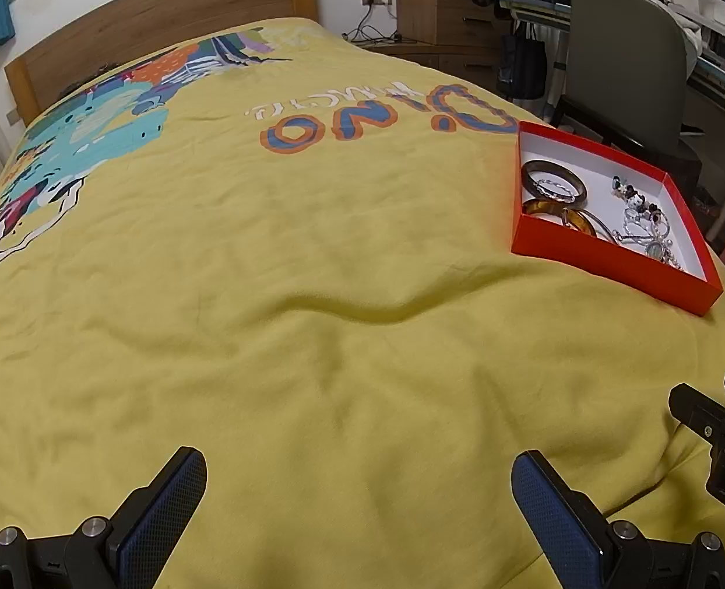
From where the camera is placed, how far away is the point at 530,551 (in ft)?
0.426

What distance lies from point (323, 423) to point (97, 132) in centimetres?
94.5

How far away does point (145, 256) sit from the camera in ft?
0.895

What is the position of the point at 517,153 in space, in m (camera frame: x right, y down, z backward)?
(0.147, -0.140, -0.305)

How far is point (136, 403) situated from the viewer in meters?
0.182

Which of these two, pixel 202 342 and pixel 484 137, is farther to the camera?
pixel 484 137

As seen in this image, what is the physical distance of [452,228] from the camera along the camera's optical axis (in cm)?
27.7

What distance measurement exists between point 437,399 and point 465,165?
26.3 centimetres

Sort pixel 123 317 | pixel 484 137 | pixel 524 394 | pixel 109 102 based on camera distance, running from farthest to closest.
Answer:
1. pixel 109 102
2. pixel 484 137
3. pixel 123 317
4. pixel 524 394

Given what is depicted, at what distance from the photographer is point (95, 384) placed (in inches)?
7.59

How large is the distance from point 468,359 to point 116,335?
240mm

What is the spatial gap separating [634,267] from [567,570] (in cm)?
24.6

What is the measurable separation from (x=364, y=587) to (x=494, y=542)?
66 millimetres

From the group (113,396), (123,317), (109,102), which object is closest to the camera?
(113,396)

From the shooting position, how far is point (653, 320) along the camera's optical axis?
209mm

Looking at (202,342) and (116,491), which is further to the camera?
(202,342)

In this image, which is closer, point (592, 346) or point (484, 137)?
point (592, 346)

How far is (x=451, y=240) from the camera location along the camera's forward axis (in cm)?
26.7

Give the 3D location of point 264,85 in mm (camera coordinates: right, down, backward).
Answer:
(-200, -447, -646)

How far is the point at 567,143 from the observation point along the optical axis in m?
0.348

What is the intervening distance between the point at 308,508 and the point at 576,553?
0.120m

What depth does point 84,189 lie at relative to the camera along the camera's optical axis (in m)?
0.404

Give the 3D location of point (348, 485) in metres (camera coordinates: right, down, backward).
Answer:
(-0.006, 0.086, -0.147)
